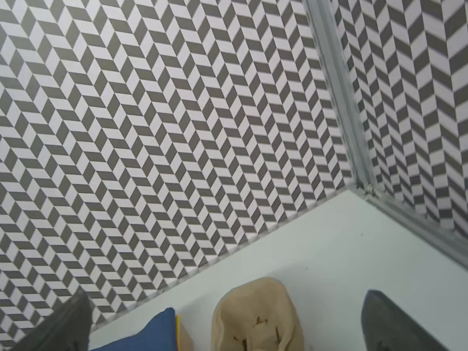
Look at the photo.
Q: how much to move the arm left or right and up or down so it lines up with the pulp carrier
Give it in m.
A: right 0.057 / down 0.256
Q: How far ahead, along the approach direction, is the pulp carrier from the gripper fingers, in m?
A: 0.148
